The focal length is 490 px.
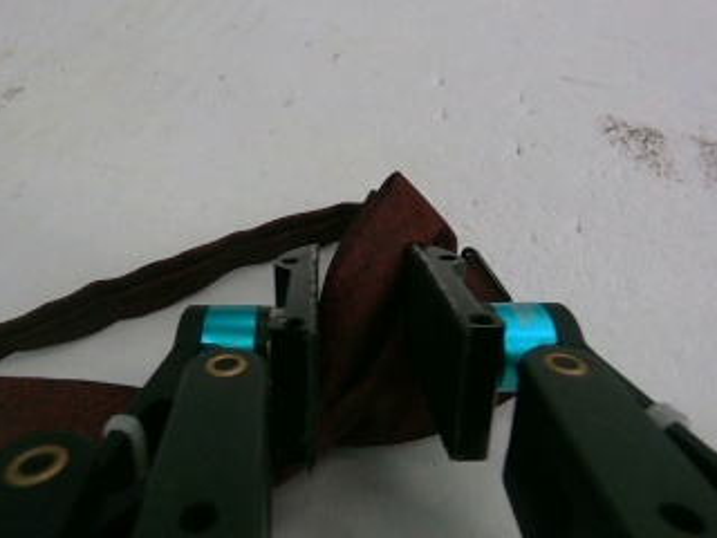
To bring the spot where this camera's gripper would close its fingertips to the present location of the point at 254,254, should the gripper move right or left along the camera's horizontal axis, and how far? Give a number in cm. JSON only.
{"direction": "left", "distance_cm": 2.8}

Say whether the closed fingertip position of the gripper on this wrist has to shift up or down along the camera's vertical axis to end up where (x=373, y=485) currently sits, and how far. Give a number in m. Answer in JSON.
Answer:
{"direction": "down", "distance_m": 0.039}

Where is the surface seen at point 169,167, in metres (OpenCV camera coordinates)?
(-0.062, -0.033, 0.154)

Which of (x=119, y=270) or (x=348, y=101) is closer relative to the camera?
(x=119, y=270)

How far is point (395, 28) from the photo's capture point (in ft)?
0.66

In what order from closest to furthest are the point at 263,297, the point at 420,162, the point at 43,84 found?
the point at 263,297, the point at 420,162, the point at 43,84

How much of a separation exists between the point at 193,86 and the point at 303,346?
145 mm

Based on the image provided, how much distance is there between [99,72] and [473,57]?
147 millimetres

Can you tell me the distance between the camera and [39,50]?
7.70 inches

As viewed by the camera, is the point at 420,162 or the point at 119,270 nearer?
the point at 119,270

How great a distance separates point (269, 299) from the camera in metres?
0.13

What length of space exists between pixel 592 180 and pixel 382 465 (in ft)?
0.35

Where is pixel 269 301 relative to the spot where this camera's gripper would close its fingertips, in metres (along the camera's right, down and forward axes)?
(-0.022, 0.002, 0.015)

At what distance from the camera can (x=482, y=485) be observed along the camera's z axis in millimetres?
103

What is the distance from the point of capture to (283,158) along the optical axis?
0.514ft

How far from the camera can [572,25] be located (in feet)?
0.66

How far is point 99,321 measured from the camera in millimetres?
122

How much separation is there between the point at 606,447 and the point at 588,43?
0.18 meters

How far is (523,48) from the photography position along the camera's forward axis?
192 millimetres

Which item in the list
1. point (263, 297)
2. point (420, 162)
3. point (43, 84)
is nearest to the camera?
point (263, 297)

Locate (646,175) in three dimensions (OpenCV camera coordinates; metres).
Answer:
(0.085, -0.028, 0.152)

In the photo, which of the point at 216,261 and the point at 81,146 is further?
the point at 81,146

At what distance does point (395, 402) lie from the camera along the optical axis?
0.09 metres

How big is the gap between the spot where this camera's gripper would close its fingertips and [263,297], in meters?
0.03

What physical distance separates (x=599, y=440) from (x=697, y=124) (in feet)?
0.50

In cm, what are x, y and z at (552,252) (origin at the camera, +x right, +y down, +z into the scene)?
(5.1, -0.5, 13.6)

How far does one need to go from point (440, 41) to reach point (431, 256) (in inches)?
5.32
